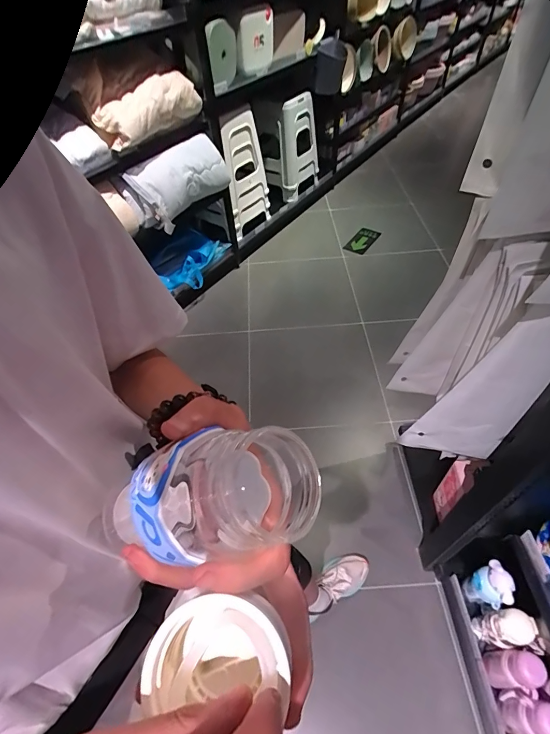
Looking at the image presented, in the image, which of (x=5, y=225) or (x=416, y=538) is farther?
(x=416, y=538)

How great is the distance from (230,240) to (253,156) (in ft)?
1.505

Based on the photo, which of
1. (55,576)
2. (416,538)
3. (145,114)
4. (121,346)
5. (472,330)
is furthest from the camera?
(145,114)

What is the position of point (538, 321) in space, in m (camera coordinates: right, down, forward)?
(0.392, -0.067, 0.553)

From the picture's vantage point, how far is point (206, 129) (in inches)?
67.57

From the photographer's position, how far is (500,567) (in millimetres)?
930

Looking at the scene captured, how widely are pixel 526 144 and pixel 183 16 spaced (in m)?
1.499

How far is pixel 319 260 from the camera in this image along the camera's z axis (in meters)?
2.337

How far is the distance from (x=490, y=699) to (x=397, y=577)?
34.4 centimetres

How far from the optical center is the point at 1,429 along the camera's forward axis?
198 mm

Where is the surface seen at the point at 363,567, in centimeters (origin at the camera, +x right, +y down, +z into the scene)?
(28.0, 63.2, 117.4)

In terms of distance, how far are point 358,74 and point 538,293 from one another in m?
2.498

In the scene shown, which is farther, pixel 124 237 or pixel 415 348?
pixel 415 348

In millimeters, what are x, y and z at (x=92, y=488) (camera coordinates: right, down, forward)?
(-125, 83, 256)

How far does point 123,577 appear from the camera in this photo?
0.284 m

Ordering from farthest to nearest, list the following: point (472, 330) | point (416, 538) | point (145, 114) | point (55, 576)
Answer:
point (145, 114) → point (416, 538) → point (472, 330) → point (55, 576)

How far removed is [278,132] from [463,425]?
2049 millimetres

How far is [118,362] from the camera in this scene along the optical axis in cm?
36.7

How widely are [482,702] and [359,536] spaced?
49.4 cm

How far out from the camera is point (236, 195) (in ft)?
6.632

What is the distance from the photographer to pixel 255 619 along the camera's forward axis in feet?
0.518

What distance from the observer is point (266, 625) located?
15.6cm

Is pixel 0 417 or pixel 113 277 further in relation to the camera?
pixel 113 277
